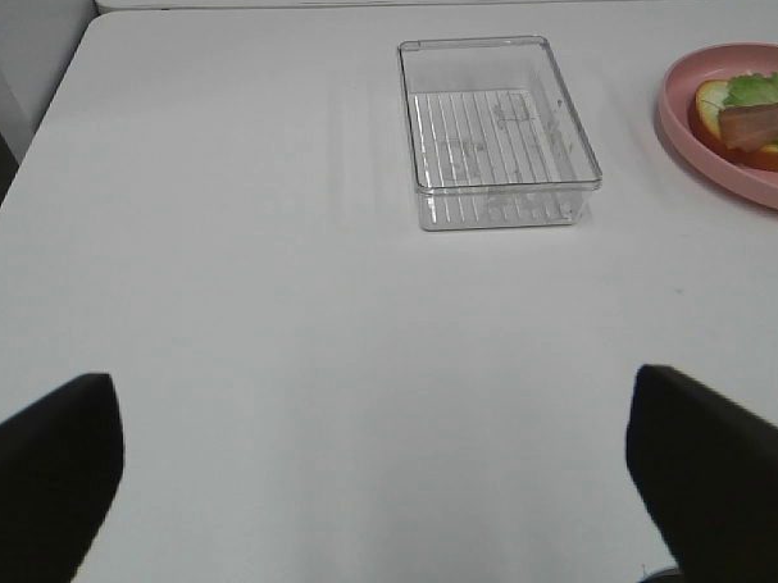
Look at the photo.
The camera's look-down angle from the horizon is 53 degrees.
